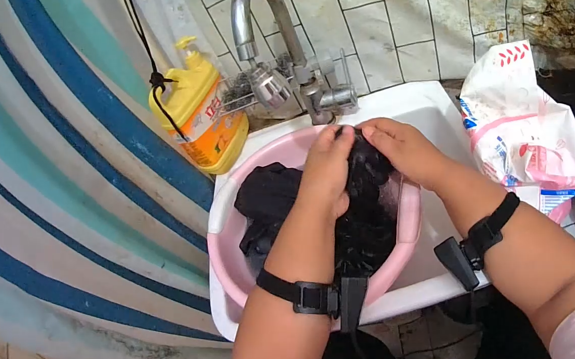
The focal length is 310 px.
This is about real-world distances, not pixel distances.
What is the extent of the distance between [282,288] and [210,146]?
0.329 metres

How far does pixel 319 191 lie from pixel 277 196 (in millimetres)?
162

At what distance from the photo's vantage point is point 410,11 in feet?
1.451

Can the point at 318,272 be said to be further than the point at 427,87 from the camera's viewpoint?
No

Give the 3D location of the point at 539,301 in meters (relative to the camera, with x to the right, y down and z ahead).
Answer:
(0.257, 0.143, 0.235)

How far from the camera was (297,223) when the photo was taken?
1.162 ft

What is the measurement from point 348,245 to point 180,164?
333 mm

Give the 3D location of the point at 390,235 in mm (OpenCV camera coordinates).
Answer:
(151, 87, 446)

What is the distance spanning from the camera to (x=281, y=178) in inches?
20.39

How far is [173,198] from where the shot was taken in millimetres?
617

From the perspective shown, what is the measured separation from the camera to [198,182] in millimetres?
610

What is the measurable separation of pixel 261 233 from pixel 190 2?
0.428 meters

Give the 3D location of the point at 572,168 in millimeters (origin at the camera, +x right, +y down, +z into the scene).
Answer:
(384, -8, 293)

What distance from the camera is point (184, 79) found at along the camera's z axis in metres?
0.525

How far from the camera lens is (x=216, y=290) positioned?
0.471 metres

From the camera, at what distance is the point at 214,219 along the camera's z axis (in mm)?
535

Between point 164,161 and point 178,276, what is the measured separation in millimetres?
196

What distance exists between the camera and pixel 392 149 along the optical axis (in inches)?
14.63

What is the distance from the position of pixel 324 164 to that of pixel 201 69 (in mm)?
318
